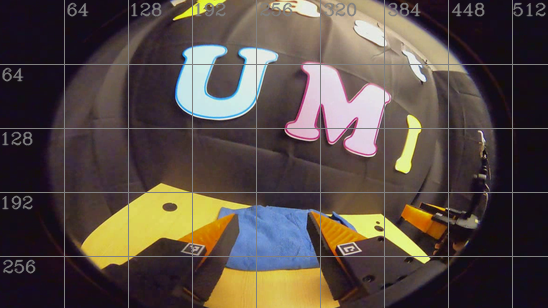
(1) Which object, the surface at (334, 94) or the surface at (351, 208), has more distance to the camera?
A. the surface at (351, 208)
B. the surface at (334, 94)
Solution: A
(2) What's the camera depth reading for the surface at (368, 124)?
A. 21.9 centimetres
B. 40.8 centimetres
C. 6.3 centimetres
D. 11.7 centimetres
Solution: B
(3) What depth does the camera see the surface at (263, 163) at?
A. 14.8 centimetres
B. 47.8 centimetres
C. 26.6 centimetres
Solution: B
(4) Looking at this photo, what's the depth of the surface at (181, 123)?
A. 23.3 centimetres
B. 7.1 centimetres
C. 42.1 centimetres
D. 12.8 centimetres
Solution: C
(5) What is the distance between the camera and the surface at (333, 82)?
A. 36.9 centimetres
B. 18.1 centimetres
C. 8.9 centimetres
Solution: A
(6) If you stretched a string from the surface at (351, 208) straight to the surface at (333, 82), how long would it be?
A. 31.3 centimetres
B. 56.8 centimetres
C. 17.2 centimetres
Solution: B
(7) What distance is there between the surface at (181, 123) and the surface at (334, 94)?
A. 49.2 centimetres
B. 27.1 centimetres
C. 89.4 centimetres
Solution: A
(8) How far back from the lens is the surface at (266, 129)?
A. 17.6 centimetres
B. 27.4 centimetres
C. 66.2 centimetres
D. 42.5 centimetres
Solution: D
